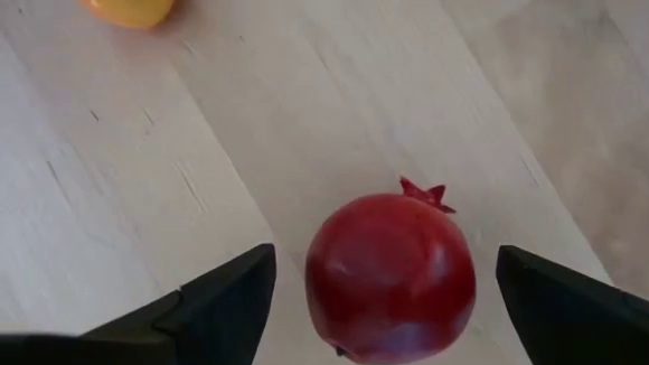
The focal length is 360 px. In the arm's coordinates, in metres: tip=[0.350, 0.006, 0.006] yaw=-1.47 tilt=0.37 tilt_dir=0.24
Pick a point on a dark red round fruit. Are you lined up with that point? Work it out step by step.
Dark red round fruit: pixel (391, 281)
Where the gripper would land: (391, 261)
Error right in the picture ≈ -0.001 m
Error up in the picture ≈ -0.001 m
Picture right, in the arm's axes = (cos(yaw), sin(yaw)) = (cos(-1.47), sin(-1.47)) = (0.101, -0.995)
Picture up, in the arm's axes = (-sin(yaw), cos(yaw)) = (0.995, 0.101)
Move = error right · picture right + error up · picture up = -0.001 · (0.101, -0.995) + (-0.001) · (0.995, 0.101) = (-0.001, 0.001) m
Target = tip + move = (0.350, 0.006) + (-0.001, 0.001) = (0.349, 0.007) m
Distance to move = √((-0.001)² + 0.001²) = 0.001 m
Lined up (within 0.02 m)? 0.001 < 0.02, so yes
